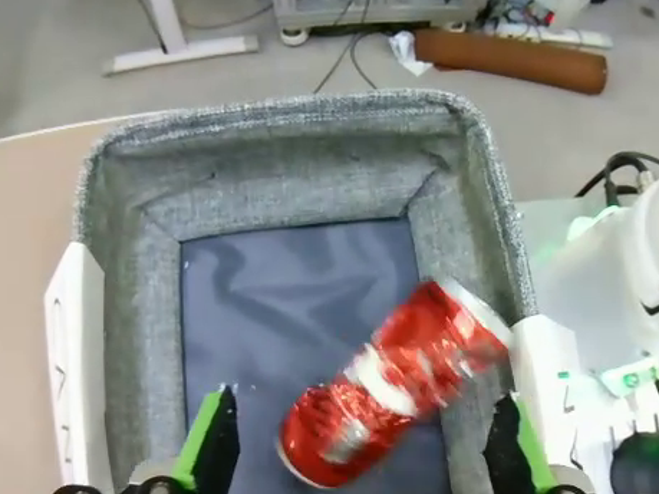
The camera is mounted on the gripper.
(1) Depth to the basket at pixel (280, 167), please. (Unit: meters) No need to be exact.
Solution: 0.32 m
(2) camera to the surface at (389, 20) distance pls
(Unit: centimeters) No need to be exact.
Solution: 145 cm
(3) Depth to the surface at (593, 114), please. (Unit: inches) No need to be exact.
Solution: 57 in
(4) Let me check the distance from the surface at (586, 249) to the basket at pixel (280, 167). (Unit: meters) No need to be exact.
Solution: 0.27 m
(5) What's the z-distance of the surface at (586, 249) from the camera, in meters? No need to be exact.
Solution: 0.41 m
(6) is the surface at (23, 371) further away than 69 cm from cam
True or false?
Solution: false
